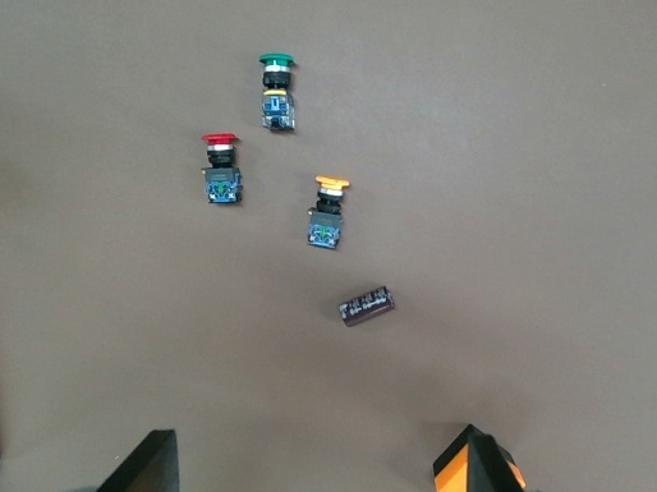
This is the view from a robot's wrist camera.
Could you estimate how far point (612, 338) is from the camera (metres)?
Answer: about 0.574 m
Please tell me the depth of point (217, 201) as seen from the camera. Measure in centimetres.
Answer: about 57.6 cm
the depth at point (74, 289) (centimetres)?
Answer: about 64.0 cm
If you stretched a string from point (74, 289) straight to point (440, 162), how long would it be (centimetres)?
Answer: about 47.9 cm
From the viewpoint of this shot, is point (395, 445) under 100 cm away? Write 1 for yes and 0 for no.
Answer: 1
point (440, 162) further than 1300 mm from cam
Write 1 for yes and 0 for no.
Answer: 0
